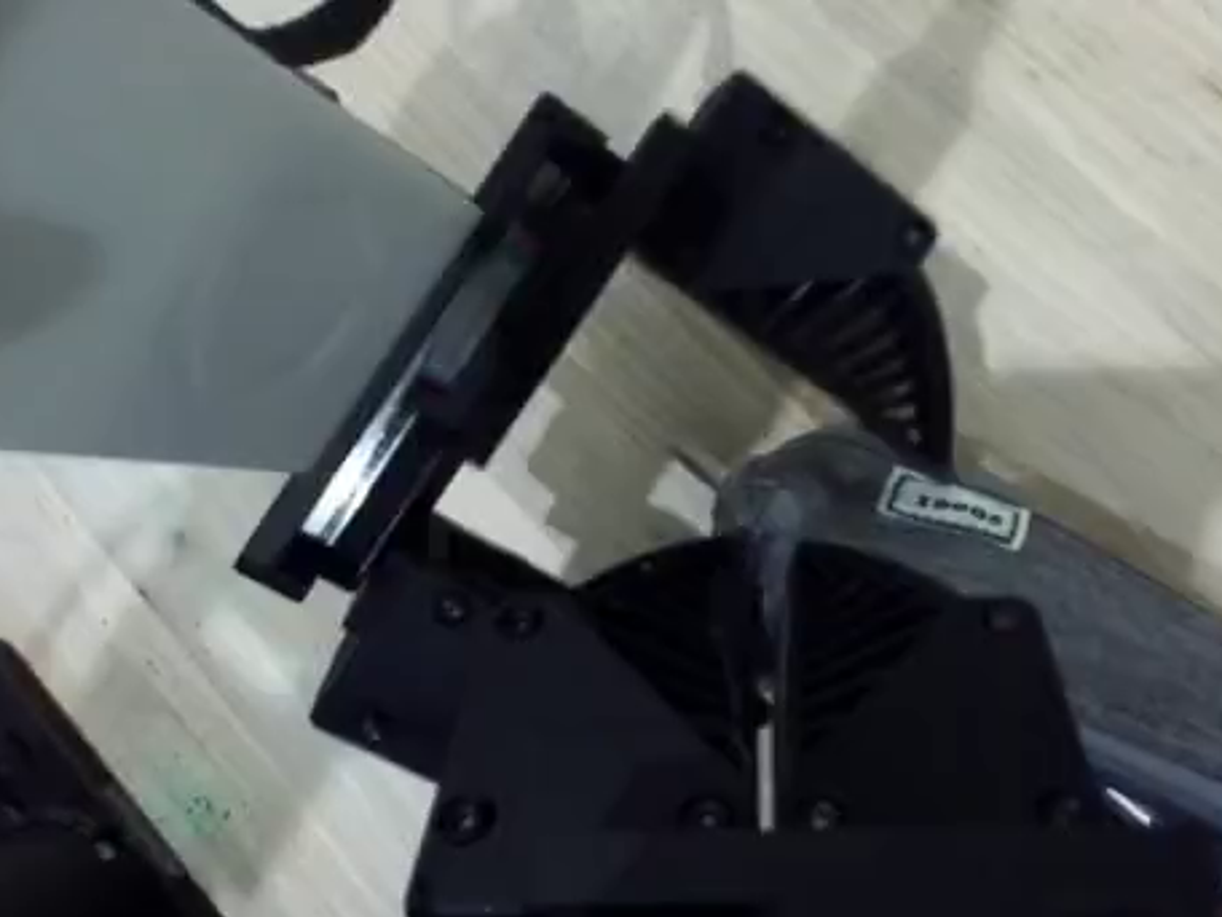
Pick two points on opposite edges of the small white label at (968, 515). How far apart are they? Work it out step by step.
Actual size ~ 3.7 cm
Edge pixels: (882, 487), (1027, 535)
Size in the image = sqrt((1027 - 882)**2 + (535 - 487)**2) = 153 px
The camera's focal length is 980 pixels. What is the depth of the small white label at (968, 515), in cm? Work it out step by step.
Distance from the camera = focal length * actual size / size in the image = 980 * 3.7 / 153 = 23.7 cm
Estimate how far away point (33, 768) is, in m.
0.37
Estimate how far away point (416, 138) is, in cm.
33.8
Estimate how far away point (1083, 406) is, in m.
0.29
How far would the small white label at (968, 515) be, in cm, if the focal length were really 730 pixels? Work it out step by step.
Distance from the camera = focal length * actual size / size in the image = 730 * 3.7 / 153 = 17.7 cm
